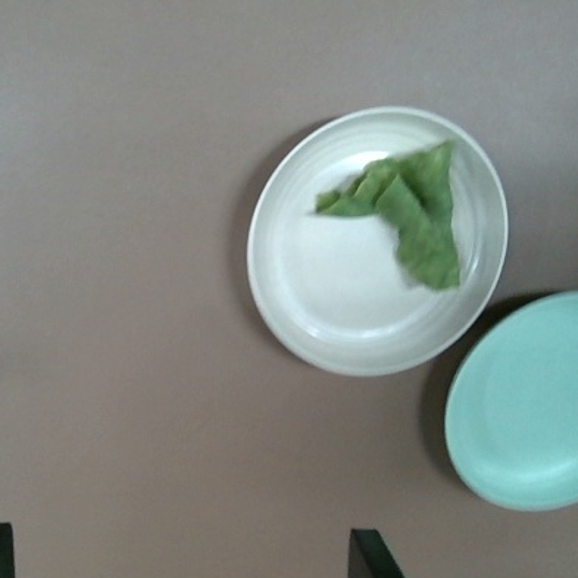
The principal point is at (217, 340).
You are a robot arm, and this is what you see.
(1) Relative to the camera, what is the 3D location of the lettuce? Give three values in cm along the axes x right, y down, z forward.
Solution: (14.0, -9.4, 41.0)
